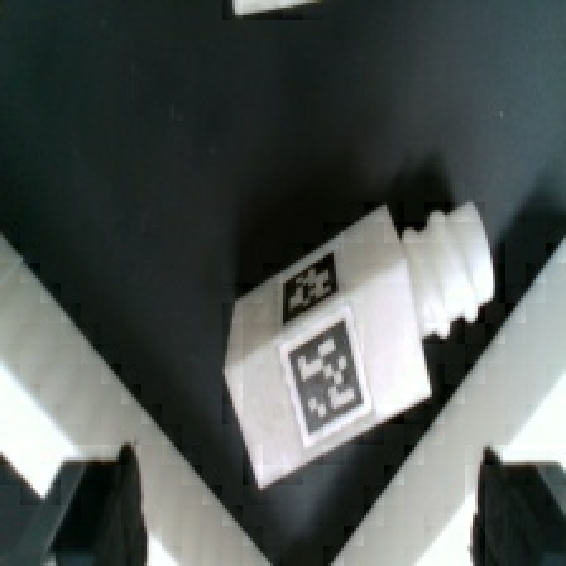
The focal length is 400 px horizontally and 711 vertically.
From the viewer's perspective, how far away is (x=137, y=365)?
169 mm

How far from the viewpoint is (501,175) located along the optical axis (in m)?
0.147

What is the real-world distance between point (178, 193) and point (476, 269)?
10.7 centimetres

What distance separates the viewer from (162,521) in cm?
15.5

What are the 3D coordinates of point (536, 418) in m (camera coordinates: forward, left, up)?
(0.131, -0.082, -0.026)

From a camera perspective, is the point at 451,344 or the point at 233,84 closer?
the point at 233,84

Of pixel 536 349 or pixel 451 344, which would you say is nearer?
pixel 536 349

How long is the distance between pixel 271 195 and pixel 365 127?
37 mm

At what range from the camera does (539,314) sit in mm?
147

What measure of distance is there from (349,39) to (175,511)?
12.3 cm

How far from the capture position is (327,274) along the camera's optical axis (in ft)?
0.460

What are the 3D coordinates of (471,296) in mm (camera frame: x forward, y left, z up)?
(132, -61, -3)

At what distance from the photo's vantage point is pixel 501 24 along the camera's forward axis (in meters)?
0.135

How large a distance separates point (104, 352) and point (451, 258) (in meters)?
0.137

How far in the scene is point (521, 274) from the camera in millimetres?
155

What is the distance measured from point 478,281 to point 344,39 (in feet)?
0.211

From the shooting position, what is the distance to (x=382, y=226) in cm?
14.2

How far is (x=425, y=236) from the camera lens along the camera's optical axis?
0.453 feet

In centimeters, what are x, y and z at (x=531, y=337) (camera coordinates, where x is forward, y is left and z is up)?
(14.5, -8.9, -1.2)

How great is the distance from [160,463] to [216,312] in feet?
0.143

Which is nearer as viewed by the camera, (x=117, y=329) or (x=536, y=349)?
(x=536, y=349)
